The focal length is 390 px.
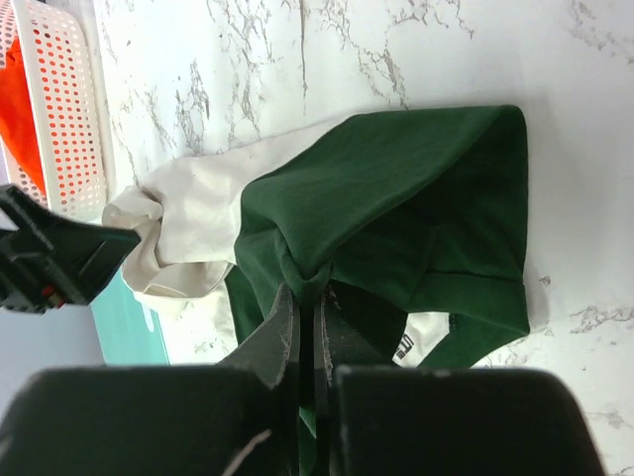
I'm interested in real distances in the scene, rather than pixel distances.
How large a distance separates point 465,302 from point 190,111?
0.333 metres

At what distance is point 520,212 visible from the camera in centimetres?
20.6

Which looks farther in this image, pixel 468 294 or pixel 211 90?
pixel 211 90

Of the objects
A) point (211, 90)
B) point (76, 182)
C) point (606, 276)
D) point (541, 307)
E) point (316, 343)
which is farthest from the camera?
point (76, 182)

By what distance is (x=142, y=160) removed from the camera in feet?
1.657

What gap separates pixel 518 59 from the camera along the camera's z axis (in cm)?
19.8

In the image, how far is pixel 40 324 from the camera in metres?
0.734

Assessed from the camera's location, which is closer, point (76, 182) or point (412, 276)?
point (412, 276)

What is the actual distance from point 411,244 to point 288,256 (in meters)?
0.123

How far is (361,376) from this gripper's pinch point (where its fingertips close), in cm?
11.6

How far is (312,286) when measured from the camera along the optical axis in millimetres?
127

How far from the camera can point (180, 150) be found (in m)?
0.436

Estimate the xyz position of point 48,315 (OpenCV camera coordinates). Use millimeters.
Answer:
(-517, 148, 742)

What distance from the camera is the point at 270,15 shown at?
30.8cm

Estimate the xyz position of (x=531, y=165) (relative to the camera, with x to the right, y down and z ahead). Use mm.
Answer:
(114, -39, 203)

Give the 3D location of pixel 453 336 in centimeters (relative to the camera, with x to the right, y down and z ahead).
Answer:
(8.8, 6.2, 24.6)

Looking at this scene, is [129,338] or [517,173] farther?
[129,338]

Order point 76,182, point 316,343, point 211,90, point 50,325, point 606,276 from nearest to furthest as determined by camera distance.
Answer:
1. point 316,343
2. point 606,276
3. point 211,90
4. point 76,182
5. point 50,325

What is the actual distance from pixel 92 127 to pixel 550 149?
59.5cm

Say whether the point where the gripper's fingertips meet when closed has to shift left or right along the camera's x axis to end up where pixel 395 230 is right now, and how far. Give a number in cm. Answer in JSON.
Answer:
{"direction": "right", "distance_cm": 5.2}

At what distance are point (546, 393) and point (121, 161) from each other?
23.89 inches

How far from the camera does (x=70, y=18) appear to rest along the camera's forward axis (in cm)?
54.1

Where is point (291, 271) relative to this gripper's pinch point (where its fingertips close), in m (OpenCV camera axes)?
(-0.006, -0.010, -0.016)

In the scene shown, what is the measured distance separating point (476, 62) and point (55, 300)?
1.101ft

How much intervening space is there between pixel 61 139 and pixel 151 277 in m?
0.296

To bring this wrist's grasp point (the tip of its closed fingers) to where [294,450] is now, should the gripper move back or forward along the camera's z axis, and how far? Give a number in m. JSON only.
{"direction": "back", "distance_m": 0.084}

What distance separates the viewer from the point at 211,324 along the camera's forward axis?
45.8 centimetres
